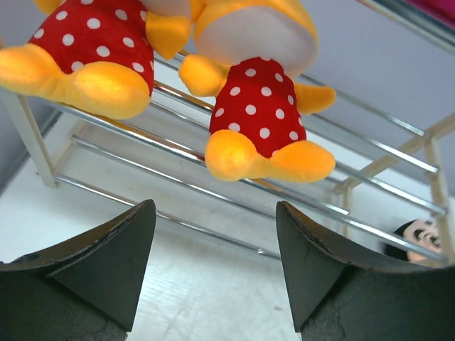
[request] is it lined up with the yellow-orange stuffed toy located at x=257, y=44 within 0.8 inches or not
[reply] no
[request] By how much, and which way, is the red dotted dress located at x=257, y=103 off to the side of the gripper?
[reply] right 1.0 inches
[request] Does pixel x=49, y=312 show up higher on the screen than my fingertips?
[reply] no
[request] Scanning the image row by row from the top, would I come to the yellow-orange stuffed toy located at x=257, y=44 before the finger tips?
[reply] yes
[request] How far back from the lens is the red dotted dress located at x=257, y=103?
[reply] 7.9 inches
